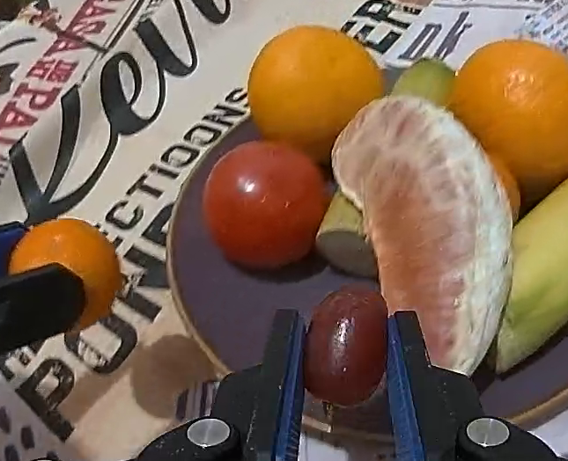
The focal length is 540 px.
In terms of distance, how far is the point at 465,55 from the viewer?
0.944 ft

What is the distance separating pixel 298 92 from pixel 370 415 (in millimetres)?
134

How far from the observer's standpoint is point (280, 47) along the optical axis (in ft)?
0.765

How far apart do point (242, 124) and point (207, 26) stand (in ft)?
0.436

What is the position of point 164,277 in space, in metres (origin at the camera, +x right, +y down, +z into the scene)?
(-0.053, 0.021, 0.238)

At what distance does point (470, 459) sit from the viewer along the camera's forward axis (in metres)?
0.074

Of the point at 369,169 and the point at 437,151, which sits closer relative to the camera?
the point at 437,151

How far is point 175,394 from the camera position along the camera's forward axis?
0.667 ft

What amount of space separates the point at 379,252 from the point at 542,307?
5.5cm

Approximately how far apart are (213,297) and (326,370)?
0.324ft

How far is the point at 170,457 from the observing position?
75 mm

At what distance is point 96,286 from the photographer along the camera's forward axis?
0.466 ft

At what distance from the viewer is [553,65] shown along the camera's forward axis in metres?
0.179

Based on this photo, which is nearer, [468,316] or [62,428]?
[468,316]

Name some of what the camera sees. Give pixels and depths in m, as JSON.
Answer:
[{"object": "small orange", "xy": [83, 262], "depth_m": 0.142}, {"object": "peeled citrus wedge", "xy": [435, 214], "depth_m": 0.155}, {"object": "red tomato", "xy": [268, 202], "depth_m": 0.196}, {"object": "dark red grape", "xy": [347, 346], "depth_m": 0.114}, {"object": "dark round plate", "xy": [250, 319], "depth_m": 0.203}]

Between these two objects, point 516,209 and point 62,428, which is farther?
point 62,428

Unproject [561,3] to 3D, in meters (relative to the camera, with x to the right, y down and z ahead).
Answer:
(0.173, -0.142, 0.289)

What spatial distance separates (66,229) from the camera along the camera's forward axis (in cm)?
14.7
